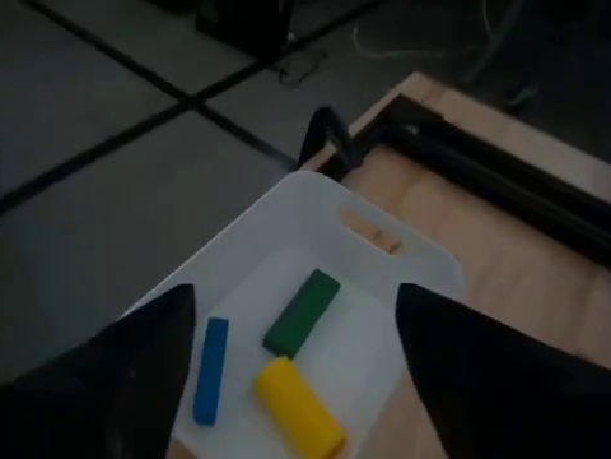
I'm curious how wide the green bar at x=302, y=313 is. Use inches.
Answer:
around 1in
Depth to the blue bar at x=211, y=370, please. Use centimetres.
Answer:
around 26cm
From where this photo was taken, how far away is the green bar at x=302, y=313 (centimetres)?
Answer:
around 31cm
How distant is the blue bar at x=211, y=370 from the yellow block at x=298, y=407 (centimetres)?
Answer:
around 6cm
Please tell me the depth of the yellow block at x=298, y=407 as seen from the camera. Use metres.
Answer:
around 0.25m
